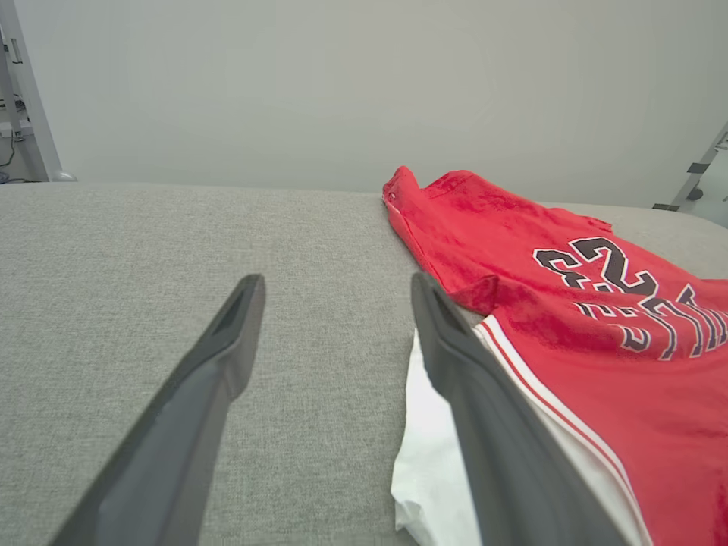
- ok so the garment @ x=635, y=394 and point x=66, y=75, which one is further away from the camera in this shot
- Looks like point x=66, y=75.
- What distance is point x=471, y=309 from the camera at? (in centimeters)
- Maybe 28.3 cm.
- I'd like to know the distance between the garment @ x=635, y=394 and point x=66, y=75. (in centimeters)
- Close to 76.0 cm.
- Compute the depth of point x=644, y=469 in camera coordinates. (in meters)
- Looks like 0.210 m.
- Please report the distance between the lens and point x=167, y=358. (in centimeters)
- Depth: 20.7 cm.
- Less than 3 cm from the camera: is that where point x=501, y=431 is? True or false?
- false
